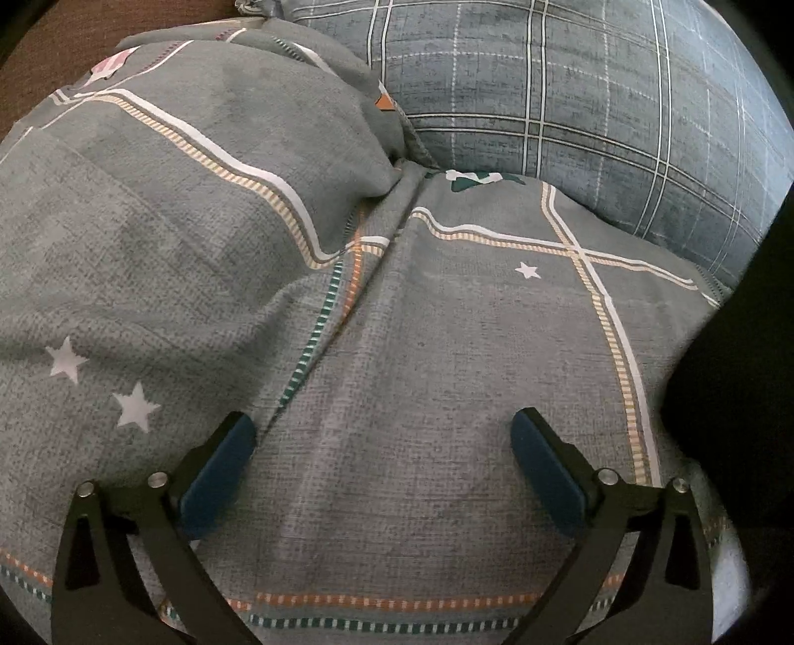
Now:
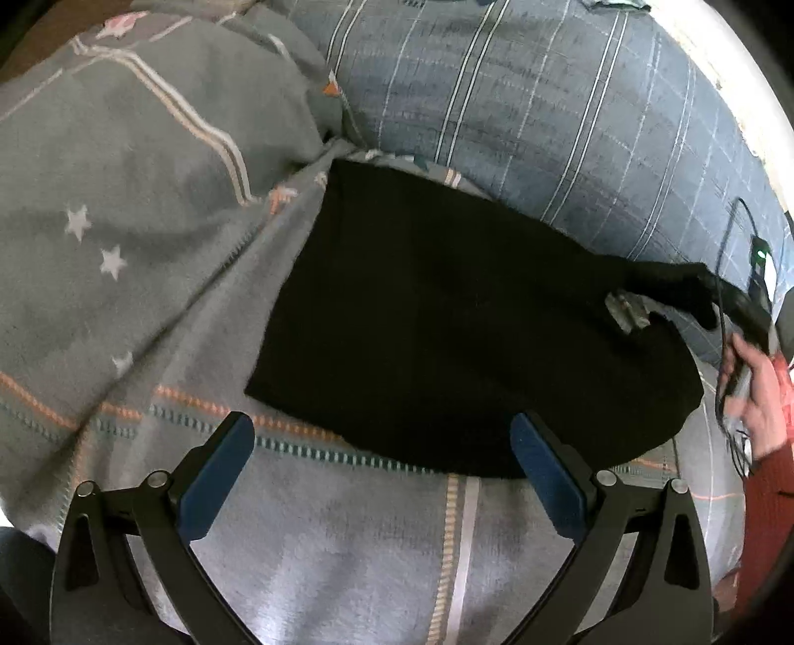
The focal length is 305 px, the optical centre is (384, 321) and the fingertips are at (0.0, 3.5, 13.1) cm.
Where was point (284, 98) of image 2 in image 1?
[334, 117]
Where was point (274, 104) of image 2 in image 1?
[324, 126]
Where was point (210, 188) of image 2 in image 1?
[261, 254]
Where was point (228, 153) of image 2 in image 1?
[279, 198]
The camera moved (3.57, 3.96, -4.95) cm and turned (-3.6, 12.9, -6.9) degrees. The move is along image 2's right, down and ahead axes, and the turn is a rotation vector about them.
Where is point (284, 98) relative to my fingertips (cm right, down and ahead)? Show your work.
In image 1: (334, 117)
Lens distortion: too large to triangulate
Estimated depth ≈ 21.0 cm
Right of the camera ≈ -9.1 cm
Down from the camera ≈ -20.2 cm
From the fingertips = (right, down, depth) − fingertips = (-9.1, -20.2, 21.0) − (0.0, 3.5, 13.1) = (-9.1, -23.7, 7.9) cm
Would the fingertips close on that exact spot? no
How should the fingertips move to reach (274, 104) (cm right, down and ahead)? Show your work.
In image 1: (324, 126)
Lens distortion: too large to triangulate
Estimated depth ≈ 20.3 cm
Right of the camera ≈ -9.5 cm
Down from the camera ≈ -18.9 cm
From the fingertips = (right, down, depth) − fingertips = (-9.5, -18.9, 20.3) − (0.0, 3.5, 13.1) = (-9.5, -22.4, 7.2) cm
Would the fingertips close on that exact spot? no
